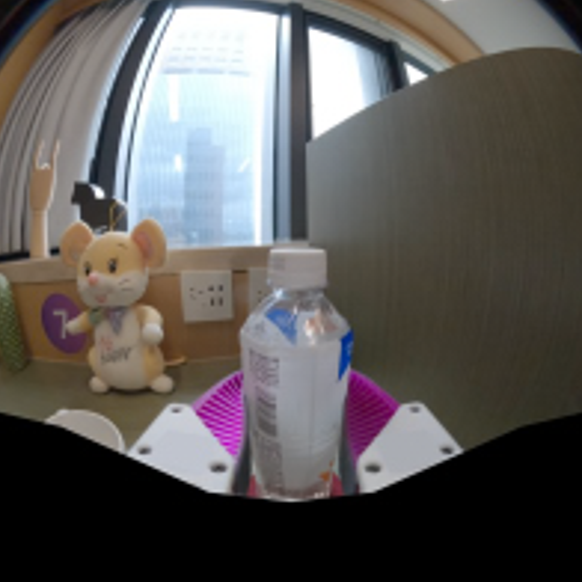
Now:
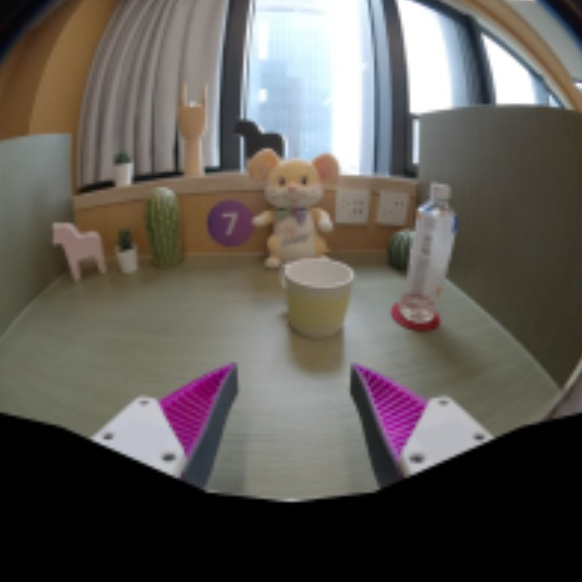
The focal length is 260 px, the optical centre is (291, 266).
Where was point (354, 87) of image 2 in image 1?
[250, 139]
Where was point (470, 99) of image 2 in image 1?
hidden
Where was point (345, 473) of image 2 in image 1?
out of view
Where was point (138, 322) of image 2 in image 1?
out of view
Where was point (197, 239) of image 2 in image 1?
[38, 339]
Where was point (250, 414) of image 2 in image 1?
out of view
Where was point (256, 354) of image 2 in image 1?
out of view
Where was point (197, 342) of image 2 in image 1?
out of view
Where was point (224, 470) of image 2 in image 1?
out of view
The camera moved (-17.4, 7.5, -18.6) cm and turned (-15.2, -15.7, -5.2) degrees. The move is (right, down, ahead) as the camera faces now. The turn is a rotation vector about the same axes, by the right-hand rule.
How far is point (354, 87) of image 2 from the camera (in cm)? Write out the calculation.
Match in image 1: (250, 139)
Lens distortion: too large to triangulate
Estimated depth ≈ 106.6 cm
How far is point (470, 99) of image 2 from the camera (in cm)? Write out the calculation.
Match in image 1: hidden, so can't triangulate
Estimated depth ≈ 101.1 cm
